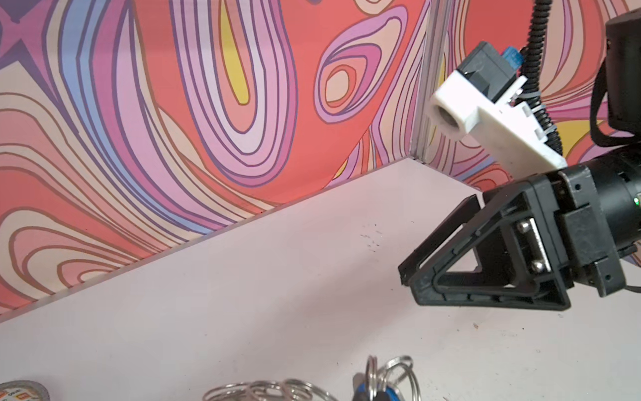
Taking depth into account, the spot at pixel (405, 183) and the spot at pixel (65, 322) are 59.0 cm apart.
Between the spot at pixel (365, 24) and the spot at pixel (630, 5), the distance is 42.9 cm.
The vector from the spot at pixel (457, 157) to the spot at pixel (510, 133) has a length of 66.1 cm.
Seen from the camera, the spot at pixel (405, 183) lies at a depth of 72.1 cm.
